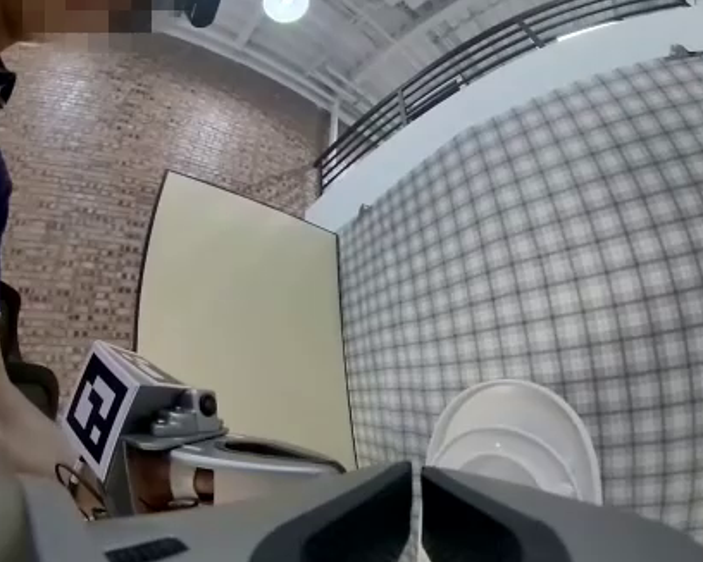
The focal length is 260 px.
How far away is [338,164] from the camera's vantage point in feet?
10.852

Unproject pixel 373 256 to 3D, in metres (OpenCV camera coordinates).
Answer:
(0.094, -0.113, 1.181)

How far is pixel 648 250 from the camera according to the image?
35.5cm

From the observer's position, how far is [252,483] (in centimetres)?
11.6

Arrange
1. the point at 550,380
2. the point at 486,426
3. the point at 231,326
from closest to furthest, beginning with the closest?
1. the point at 486,426
2. the point at 550,380
3. the point at 231,326

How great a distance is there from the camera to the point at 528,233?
23.48 inches

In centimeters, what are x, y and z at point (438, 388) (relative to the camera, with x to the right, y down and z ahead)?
(27.3, 34.3, 74.8)

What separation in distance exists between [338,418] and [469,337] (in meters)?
0.795

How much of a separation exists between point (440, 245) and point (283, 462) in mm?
822

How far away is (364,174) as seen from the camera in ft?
8.036

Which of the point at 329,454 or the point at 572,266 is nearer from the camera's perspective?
the point at 572,266

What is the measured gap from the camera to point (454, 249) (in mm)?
791

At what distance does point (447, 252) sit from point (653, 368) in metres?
0.661

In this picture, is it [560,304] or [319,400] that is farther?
[319,400]

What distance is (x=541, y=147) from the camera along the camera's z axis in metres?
0.603

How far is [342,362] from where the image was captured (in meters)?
1.262

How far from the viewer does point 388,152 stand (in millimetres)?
2239

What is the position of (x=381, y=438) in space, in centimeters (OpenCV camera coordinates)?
(10.5, 65.9, 96.0)

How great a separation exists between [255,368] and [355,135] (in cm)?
294.6

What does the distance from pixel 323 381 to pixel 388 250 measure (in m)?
0.664

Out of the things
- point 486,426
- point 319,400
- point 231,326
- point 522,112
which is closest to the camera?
point 486,426

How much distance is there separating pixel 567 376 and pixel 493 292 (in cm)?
29.9

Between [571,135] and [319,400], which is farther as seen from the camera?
[319,400]
